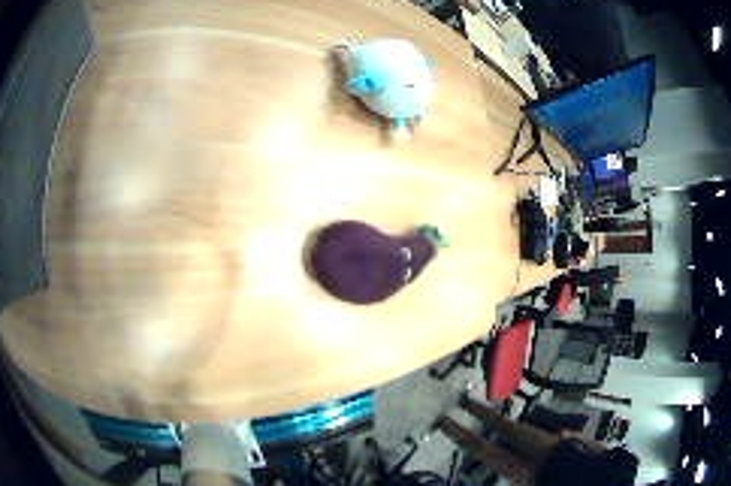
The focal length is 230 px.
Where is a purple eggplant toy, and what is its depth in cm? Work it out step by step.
Position in the image: (367, 258)
Endpoints: (367, 304), (374, 226)
Span in the image = √((374 - 367)² + (304 - 226)²) = 78 px
True span ≈ 7.9 cm
Distance = focal length · true span / span in the image = 230 · 7.9 / 78 = 23.3 cm
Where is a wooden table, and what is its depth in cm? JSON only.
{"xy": [185, 188], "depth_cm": 18.0}
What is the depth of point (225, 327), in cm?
19.1
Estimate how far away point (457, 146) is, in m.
0.416
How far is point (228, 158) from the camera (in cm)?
20.5
